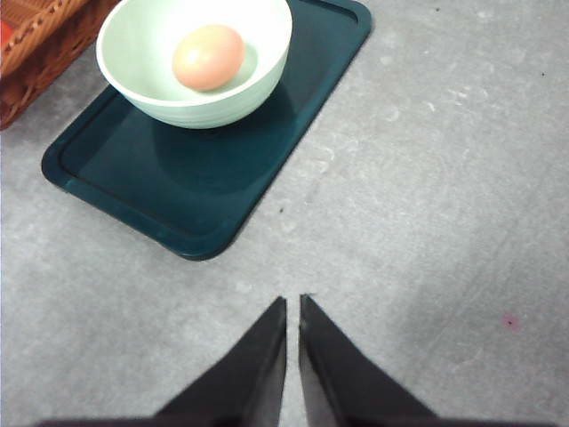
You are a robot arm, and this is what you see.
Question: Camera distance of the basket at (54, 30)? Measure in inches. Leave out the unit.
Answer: 11.7

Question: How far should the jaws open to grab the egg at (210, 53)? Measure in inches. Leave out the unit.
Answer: 2.2

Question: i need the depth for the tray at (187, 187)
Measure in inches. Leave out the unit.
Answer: 11.3

